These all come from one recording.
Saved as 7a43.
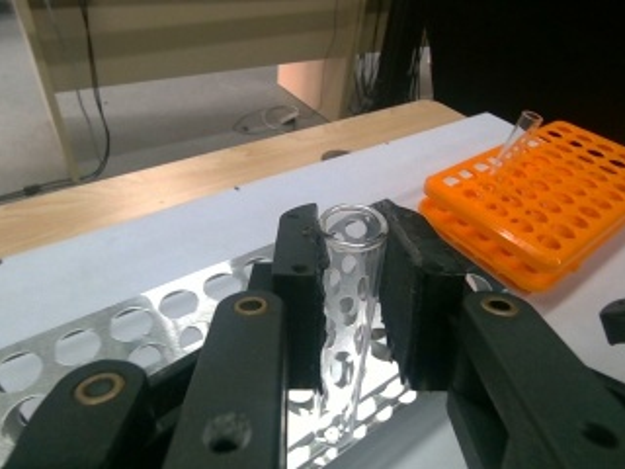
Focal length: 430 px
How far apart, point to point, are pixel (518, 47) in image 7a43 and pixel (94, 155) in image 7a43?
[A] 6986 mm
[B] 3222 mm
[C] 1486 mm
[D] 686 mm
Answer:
C
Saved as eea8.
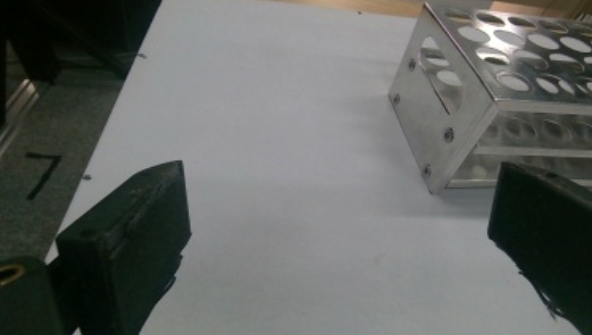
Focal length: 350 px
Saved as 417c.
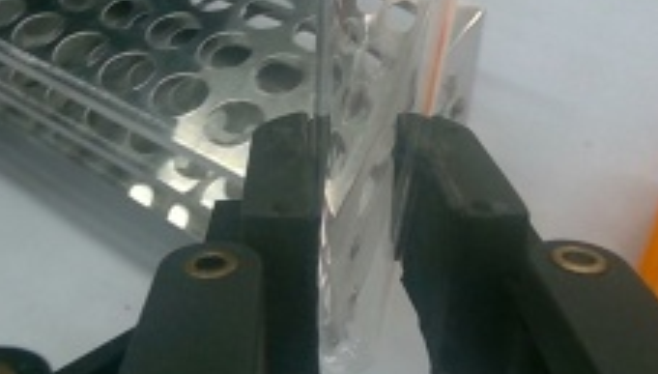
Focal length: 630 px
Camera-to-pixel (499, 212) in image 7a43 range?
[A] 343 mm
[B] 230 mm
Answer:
A
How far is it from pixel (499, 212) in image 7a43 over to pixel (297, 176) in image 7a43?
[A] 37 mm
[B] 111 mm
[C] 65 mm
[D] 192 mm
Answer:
D
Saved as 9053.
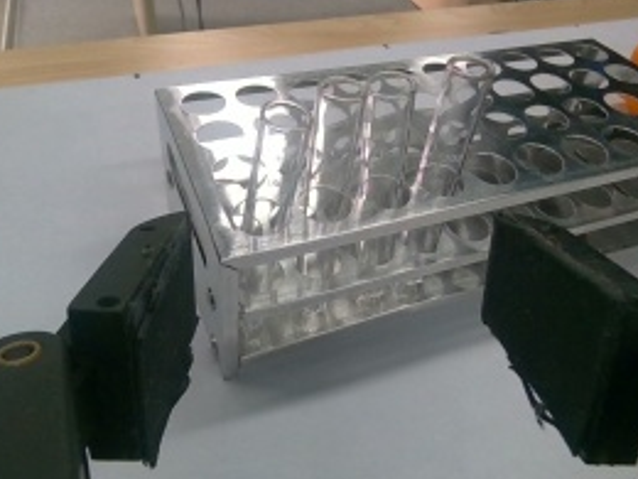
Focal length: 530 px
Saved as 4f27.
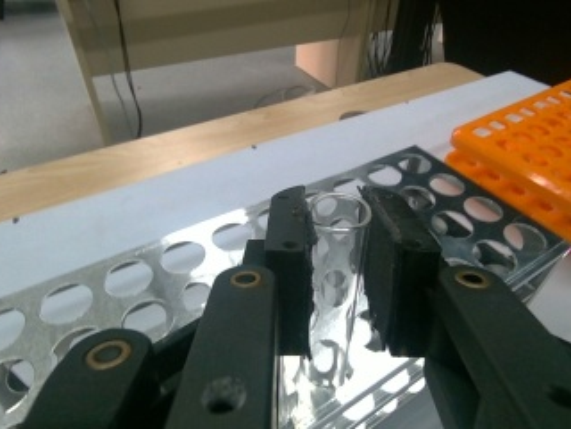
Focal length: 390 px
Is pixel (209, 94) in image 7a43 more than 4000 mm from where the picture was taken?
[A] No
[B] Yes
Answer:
A
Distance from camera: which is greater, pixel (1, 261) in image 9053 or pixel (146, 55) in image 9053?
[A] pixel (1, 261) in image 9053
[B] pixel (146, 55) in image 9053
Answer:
B
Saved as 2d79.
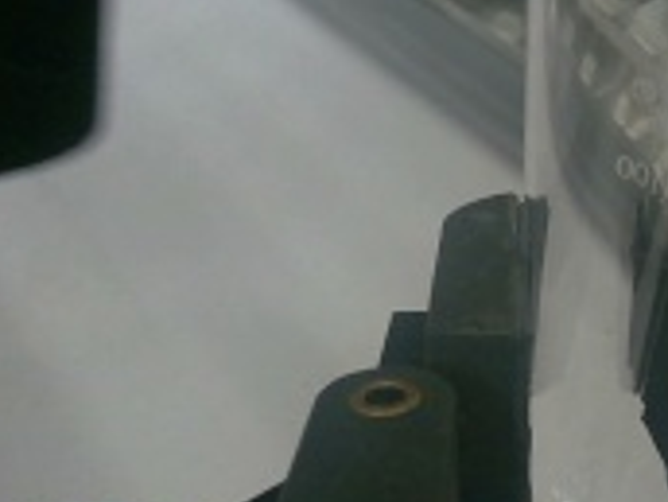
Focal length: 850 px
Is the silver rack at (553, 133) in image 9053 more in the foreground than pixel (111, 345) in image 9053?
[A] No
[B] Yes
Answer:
A
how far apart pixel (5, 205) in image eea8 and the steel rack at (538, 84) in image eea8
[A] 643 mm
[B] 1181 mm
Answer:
B
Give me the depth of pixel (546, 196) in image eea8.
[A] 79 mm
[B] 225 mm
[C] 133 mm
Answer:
A
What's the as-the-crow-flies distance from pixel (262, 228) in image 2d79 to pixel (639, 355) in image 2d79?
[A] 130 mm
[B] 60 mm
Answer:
A
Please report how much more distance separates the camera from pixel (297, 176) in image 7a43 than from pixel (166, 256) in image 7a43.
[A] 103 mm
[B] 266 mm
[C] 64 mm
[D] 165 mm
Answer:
A
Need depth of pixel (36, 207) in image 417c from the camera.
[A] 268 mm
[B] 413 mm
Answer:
A
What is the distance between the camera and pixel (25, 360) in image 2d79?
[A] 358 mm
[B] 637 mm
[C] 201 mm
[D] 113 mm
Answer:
C
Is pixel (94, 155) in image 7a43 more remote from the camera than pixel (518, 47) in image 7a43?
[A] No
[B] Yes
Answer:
B
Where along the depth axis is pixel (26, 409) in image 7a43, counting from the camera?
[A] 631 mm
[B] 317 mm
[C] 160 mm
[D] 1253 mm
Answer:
C
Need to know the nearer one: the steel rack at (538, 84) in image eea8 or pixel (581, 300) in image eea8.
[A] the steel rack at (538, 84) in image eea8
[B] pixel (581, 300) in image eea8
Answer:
B
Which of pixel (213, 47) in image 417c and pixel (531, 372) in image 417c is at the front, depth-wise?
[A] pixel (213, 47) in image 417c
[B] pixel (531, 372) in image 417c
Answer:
B
